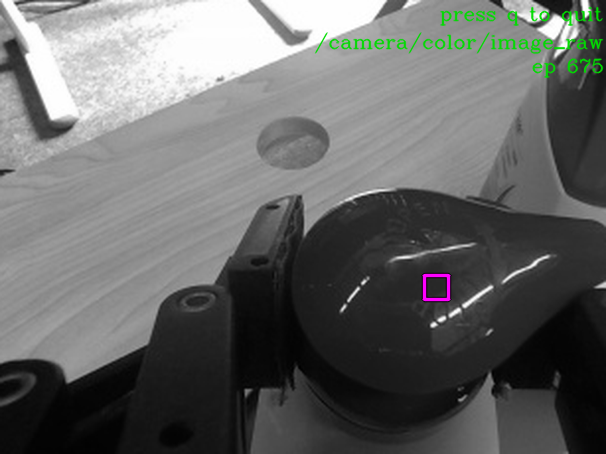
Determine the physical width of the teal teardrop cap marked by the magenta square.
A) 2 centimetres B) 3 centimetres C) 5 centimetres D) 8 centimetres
C) 5 centimetres
